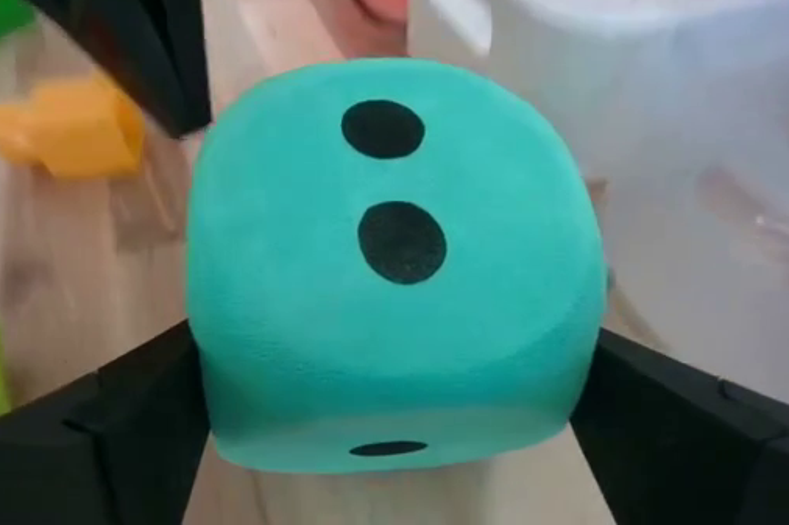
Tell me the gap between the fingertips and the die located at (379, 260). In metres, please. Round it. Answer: 0.03 metres, roughly.
